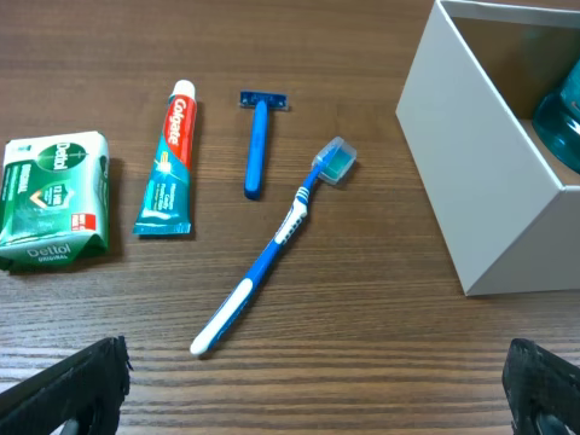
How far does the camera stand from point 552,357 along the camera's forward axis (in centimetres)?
7.5

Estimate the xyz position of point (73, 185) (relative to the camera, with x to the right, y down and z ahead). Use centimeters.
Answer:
(-12.7, -1.9, 24.1)

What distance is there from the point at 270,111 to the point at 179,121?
0.08 metres

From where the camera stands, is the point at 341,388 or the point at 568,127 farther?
the point at 568,127

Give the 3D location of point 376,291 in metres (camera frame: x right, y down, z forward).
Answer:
(0.054, 0.047, 0.242)

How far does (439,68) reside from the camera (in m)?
0.26

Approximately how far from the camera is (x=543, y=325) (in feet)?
0.77

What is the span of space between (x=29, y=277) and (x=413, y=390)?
22.5 centimetres

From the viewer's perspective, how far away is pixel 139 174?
28.7 centimetres

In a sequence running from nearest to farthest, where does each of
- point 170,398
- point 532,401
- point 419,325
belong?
point 532,401 < point 170,398 < point 419,325

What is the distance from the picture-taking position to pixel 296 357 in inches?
8.45

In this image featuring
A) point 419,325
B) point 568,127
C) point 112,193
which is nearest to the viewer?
point 419,325

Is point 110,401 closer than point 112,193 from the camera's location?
Yes

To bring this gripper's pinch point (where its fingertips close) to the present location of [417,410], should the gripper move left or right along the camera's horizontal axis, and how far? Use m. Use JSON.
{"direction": "right", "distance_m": 0.061}

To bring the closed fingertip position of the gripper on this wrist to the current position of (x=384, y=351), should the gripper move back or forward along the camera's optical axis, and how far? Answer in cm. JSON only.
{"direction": "forward", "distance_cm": 12.4}

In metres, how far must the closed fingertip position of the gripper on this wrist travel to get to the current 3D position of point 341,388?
0.13

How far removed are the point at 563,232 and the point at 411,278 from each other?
0.09 meters

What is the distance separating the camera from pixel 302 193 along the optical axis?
271 mm

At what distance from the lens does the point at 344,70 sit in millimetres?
393

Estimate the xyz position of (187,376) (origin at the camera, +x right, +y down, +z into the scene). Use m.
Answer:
(-0.052, 0.082, 0.206)

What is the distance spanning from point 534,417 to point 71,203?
0.24m

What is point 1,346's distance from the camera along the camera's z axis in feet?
0.69

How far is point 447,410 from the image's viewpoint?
0.20 metres

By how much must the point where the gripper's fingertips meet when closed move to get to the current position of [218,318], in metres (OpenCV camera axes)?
(-0.045, 0.021, 0.120)

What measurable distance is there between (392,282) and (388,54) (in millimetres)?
282

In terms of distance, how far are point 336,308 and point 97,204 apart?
154mm

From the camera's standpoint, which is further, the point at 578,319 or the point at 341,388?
the point at 578,319
